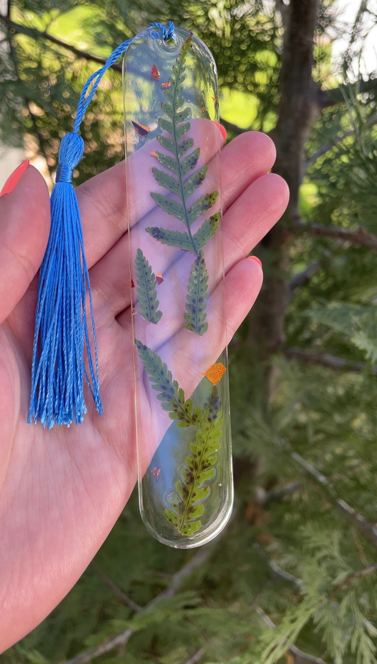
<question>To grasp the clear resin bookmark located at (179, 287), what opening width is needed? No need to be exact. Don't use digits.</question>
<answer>Twenty-seven millimetres.</answer>
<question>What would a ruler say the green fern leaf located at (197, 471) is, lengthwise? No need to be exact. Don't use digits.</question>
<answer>Forty-one millimetres.</answer>
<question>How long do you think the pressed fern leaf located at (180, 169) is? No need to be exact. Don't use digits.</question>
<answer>Sixty-three millimetres.</answer>
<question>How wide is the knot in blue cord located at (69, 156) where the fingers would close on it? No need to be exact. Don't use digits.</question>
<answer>Six millimetres.</answer>
